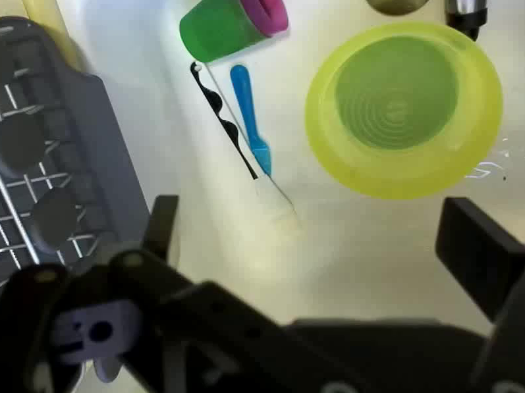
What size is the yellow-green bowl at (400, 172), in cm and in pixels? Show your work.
Actual span ≈ 18.2 cm
Opposite edges: (403, 22), (403, 199)
Span in the image = 199 - 22 = 177 px
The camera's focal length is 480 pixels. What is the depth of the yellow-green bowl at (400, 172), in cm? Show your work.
Distance from the camera = focal length · actual span / span in the image = 480 · 18.2 / 177 = 49.4 cm
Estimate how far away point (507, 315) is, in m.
0.089
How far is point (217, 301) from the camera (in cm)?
9.3
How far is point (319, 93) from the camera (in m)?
0.516
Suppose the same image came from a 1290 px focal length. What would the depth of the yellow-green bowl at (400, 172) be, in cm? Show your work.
Distance from the camera = focal length · actual span / span in the image = 1290 · 18.2 / 177 = 132.6 cm
